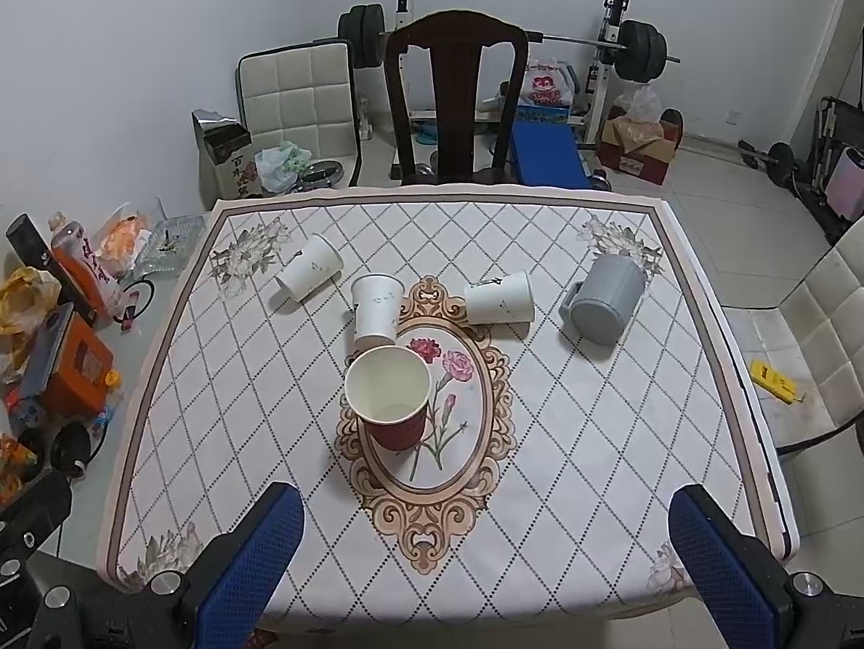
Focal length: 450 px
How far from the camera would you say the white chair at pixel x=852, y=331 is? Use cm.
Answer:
approximately 83.3 cm
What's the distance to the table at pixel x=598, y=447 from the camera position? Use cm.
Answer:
approximately 52.6 cm
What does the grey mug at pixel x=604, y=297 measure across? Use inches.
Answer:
approximately 3.1 in
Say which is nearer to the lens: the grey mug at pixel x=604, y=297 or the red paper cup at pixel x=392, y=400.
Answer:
the red paper cup
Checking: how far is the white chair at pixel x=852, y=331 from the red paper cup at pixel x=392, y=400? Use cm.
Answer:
approximately 108.2 cm
